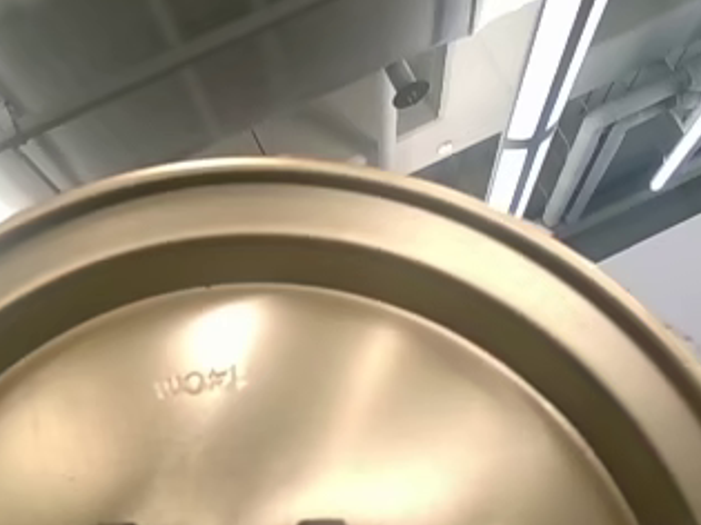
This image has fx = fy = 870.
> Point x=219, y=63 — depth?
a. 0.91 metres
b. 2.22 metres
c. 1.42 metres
b
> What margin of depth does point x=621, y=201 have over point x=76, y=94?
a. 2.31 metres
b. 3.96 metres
a
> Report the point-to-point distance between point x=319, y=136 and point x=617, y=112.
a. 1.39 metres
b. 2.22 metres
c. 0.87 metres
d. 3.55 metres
a
